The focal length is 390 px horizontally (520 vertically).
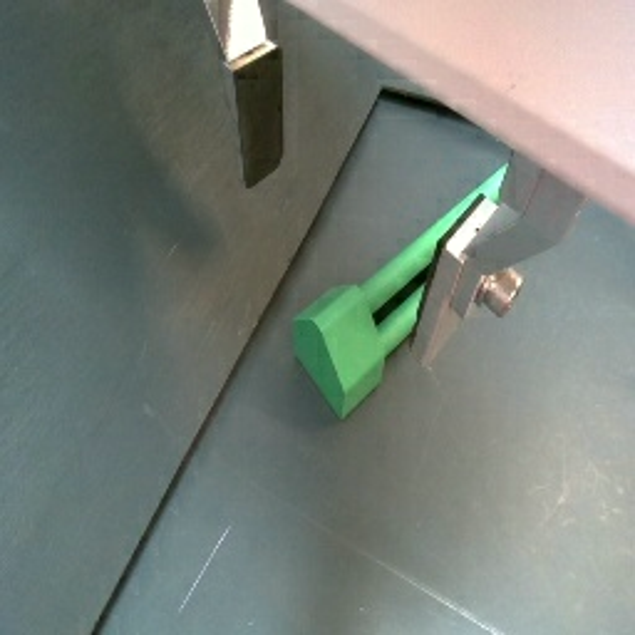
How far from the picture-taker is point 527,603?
14.9 centimetres

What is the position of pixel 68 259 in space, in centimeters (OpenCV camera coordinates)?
(-9.5, -1.8, 15.1)

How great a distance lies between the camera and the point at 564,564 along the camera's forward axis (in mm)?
155

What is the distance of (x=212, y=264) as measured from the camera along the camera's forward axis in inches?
7.56

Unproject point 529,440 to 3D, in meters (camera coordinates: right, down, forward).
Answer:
(0.102, 0.042, 0.179)

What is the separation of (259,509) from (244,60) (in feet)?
0.447

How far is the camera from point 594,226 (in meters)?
0.241

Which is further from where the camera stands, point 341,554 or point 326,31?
point 326,31

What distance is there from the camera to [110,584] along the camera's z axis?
14.9cm

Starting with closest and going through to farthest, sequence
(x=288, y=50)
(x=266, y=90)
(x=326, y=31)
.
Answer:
(x=266, y=90) < (x=288, y=50) < (x=326, y=31)

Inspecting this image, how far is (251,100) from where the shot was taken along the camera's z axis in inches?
5.87

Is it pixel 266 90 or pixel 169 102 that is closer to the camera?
pixel 266 90

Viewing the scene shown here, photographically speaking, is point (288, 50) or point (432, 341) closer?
point (432, 341)

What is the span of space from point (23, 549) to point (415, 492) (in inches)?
5.91

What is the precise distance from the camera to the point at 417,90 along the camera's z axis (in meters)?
0.305

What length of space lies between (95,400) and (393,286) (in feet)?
0.443

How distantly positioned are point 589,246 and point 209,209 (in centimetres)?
22.3

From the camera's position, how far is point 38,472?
5.43 inches

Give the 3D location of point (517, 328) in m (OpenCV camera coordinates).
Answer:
(0.111, 0.003, 0.208)

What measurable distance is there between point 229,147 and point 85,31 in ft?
0.234

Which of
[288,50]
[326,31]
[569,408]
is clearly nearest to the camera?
[569,408]

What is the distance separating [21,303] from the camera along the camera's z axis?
0.139 meters

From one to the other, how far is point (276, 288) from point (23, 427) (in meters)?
0.129
